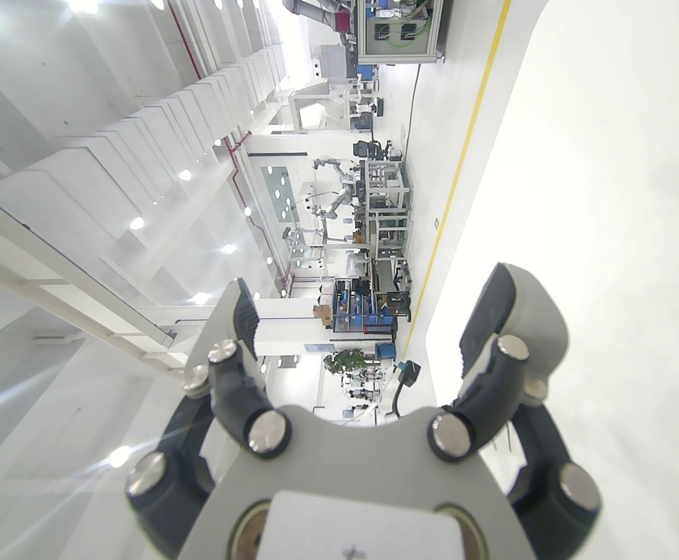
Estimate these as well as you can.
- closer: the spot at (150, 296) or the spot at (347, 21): The spot at (347, 21)
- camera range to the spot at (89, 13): 3.08 m
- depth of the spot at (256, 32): 5.27 m
